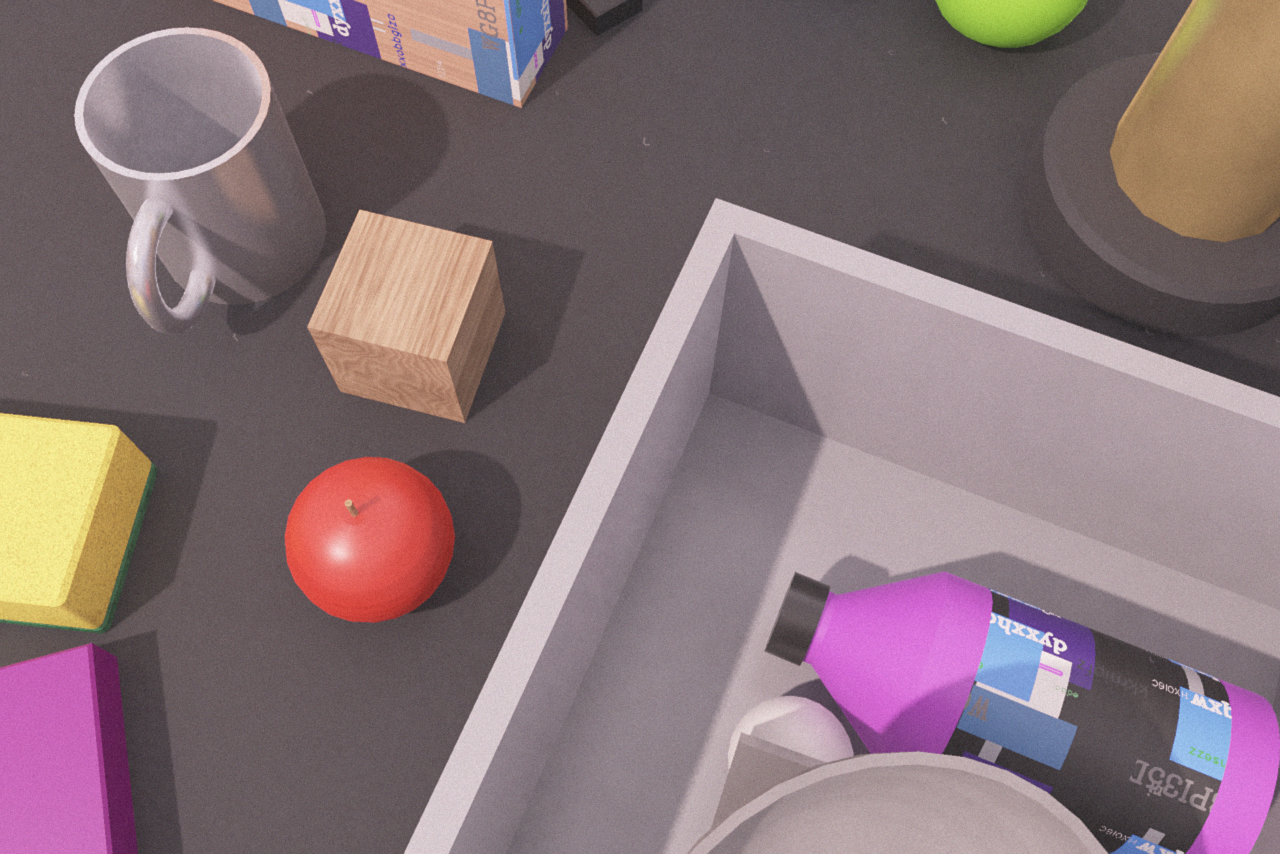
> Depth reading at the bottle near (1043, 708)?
13.9 in
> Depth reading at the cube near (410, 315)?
16.8 in
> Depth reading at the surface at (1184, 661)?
16.9 in
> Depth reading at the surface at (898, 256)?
19.9 in
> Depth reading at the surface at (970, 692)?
14.1 in
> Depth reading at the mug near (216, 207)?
17.0 in
